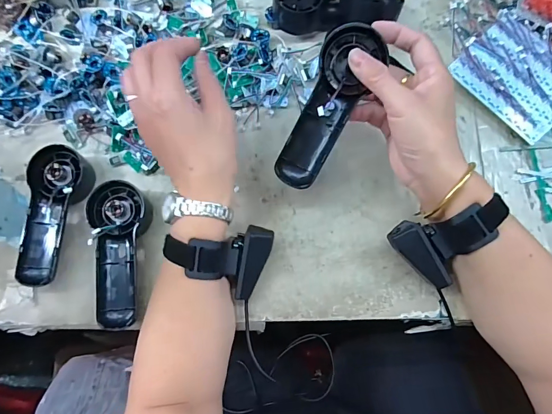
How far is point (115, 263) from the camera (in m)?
0.357
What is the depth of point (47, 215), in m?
0.372
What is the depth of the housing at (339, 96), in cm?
33.7
